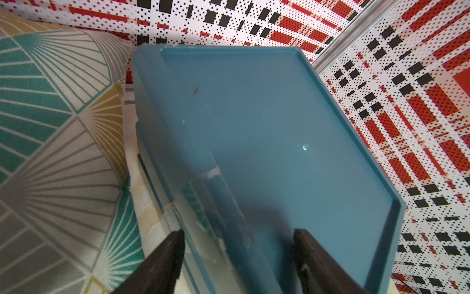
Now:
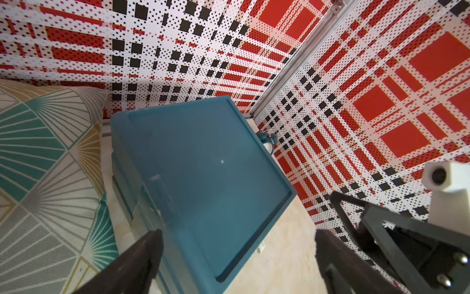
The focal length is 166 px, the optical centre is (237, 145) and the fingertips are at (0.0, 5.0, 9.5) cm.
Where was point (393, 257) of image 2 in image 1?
out of view
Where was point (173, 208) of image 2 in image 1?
[248, 240]
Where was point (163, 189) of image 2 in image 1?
[229, 196]
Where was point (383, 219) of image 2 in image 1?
out of view
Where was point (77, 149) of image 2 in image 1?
[89, 114]
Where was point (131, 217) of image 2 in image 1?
[160, 209]
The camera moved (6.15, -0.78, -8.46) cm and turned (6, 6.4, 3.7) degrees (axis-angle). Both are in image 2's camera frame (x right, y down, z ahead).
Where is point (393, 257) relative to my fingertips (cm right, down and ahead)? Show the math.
Match in image 1: out of view, so can't triangulate
Estimated depth ≈ 14.2 cm
Right of the camera ≈ 13.4 cm
Down from the camera ≈ 9.1 cm
Offset = (right, down, depth) - fingertips = (13.4, 9.1, 14.2) - (0.0, 5.0, 9.5) = (13.4, 4.1, 4.7) cm
Between the fingers? no
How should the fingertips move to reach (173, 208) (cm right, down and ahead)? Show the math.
Match in image 1: (248, 240)
Lens distortion: small
With the camera's turn undone = (248, 240) rotated by (-6, -6.4, -3.7) degrees = (237, 264)
Disparity in x = 237 - 173 = 64 px
Pixels from centre = 237 - 237 = 0 px
Depth = (focal length · move right - pixels from centre · move ahead) / disparity = (166 · 6.15 - 0 · (-8.46)) / 64 = (1020.9 - 0) / 64 = 1020.9 / 64 = 16.0 cm
Right of the camera ≈ -6.1 cm
Down from the camera ≈ 5.7 cm
Offset = (right, down, depth) - fingertips = (-6.1, 5.7, 16.0) - (0.0, 5.0, 9.5) = (-6.1, 0.7, 6.5) cm
Between the fingers? no
